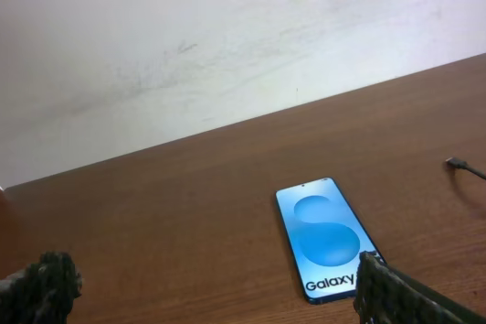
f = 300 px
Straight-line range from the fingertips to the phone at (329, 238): 23 cm.
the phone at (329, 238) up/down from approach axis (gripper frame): Down: 12 cm.
